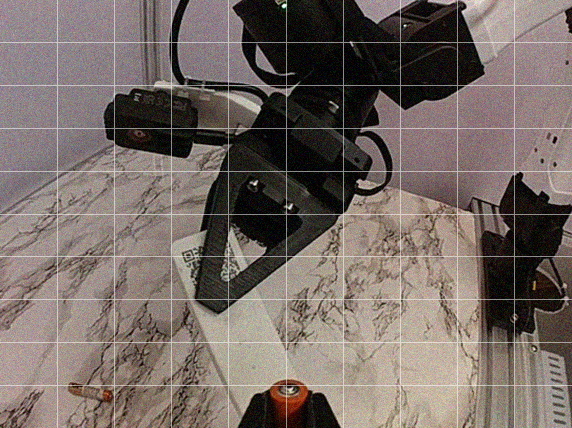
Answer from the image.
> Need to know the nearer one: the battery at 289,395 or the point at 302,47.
the battery at 289,395
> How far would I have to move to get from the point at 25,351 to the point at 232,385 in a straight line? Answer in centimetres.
28.0 cm
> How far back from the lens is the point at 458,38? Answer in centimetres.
20.7 cm
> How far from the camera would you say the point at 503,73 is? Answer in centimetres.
47.8 cm
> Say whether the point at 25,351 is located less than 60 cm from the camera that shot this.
yep
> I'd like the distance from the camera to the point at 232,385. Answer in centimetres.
15.8 cm
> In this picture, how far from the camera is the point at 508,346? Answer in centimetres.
34.0 cm
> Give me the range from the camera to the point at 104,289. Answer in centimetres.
36.7 cm
